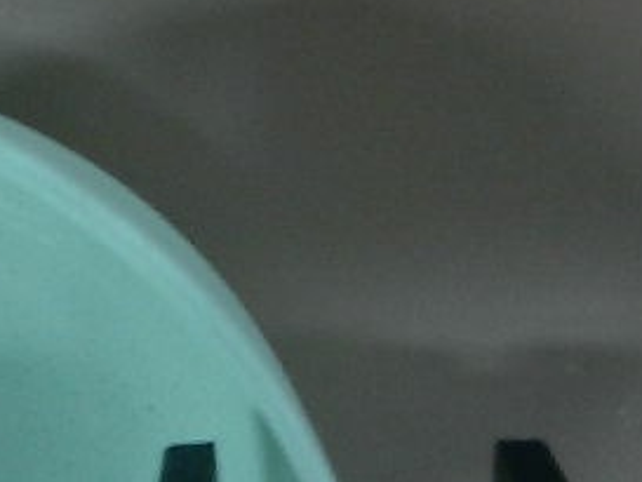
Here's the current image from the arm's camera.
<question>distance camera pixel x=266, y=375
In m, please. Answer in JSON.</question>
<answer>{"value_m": 0.179}</answer>
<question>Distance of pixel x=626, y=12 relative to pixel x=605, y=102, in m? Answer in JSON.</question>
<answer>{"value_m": 0.015}</answer>
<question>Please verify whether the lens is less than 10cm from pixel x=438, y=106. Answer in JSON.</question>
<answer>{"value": false}</answer>
